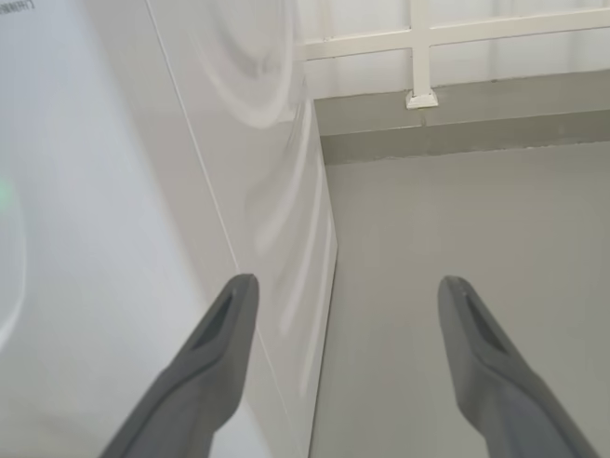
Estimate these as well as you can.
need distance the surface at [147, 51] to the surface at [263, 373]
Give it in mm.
Approx. 241 mm.
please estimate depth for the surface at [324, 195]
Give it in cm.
Approx. 70.2 cm.
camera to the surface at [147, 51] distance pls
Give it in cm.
Approx. 22.6 cm.
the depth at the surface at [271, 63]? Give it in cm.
Approx. 45.5 cm.
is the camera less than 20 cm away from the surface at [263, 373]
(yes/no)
No.
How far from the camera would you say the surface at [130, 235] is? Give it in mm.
Approx. 245 mm.
